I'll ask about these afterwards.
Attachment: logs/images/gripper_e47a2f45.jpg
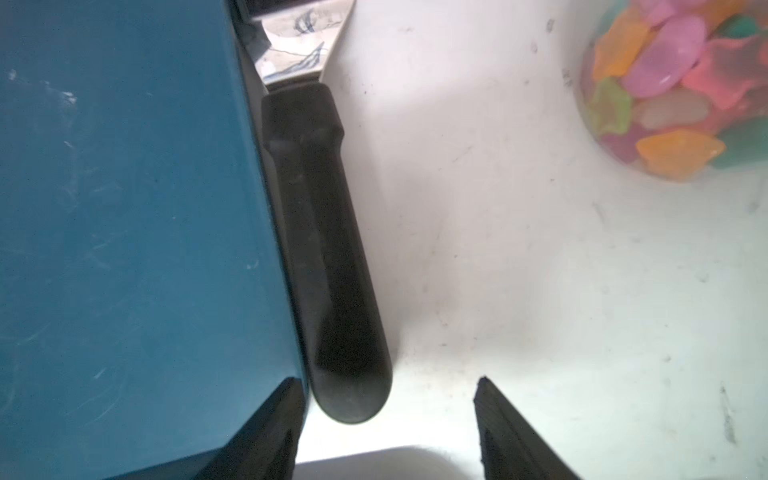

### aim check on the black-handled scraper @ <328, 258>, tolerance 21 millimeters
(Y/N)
N

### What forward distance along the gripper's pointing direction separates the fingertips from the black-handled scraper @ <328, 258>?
about 26 millimeters

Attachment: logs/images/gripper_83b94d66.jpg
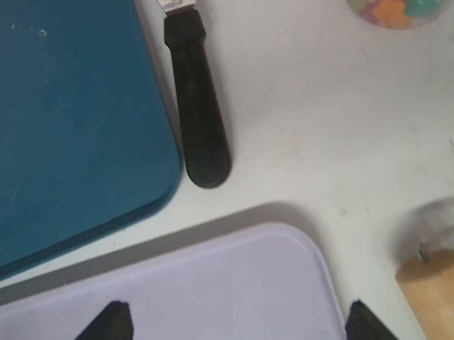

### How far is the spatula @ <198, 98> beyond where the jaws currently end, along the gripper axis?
about 151 millimeters

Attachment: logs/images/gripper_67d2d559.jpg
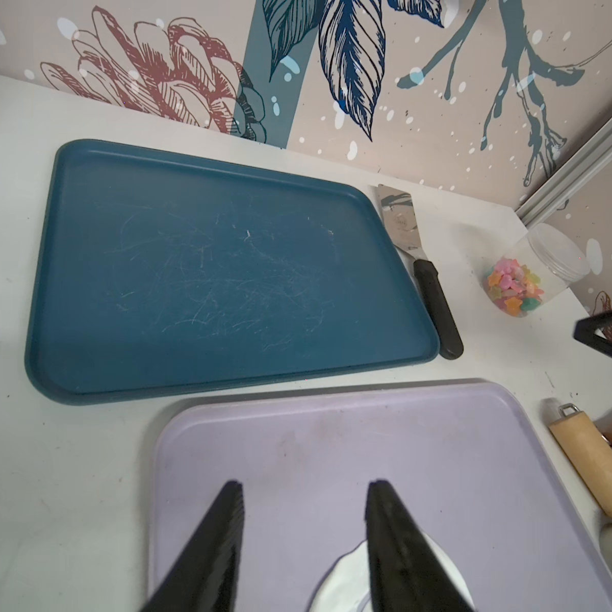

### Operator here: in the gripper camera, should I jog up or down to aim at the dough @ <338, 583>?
down

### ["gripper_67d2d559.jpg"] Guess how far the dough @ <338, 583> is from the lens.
about 229 millimeters

